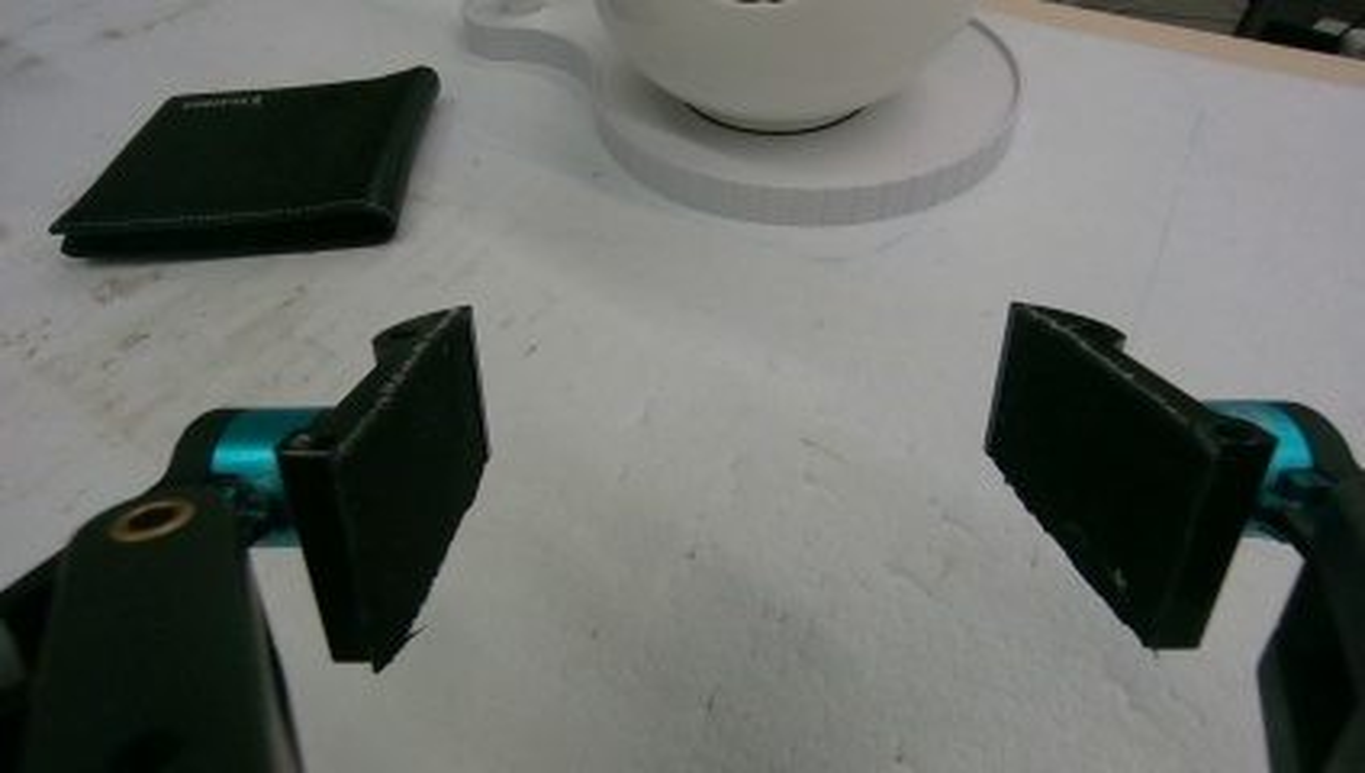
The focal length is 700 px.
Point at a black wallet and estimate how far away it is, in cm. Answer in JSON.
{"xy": [249, 156], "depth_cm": 25.2}
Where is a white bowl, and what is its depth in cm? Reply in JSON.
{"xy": [783, 56], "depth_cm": 20.0}
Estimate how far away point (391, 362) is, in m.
0.090
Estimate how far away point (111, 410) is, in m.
0.200
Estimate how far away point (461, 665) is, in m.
0.150
